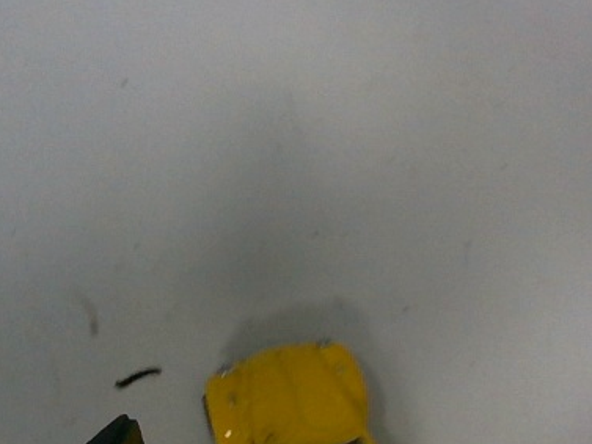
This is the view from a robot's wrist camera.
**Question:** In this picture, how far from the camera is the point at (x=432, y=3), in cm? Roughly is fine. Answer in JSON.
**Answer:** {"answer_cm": 31}

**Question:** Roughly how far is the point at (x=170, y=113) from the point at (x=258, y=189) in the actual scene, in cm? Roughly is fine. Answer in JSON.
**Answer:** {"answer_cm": 5}

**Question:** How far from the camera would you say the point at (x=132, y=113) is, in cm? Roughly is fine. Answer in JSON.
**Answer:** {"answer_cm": 26}

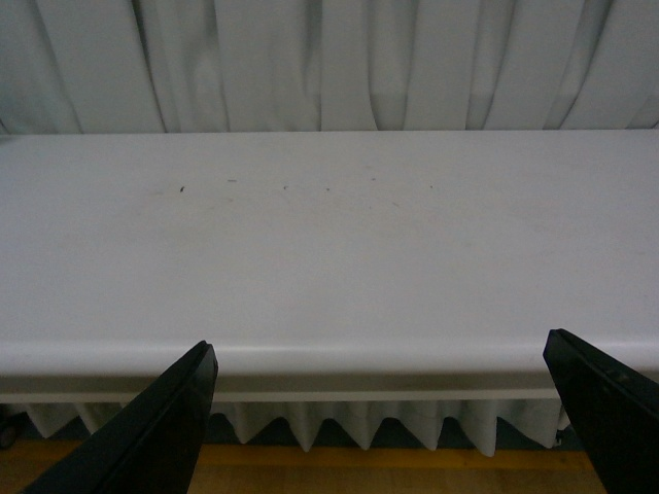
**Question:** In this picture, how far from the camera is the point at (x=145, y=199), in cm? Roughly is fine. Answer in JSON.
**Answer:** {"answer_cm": 49}

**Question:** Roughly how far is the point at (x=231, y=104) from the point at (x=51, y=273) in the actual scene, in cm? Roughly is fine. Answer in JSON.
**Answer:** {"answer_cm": 36}

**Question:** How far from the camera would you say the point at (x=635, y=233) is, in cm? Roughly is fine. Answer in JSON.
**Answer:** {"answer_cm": 42}

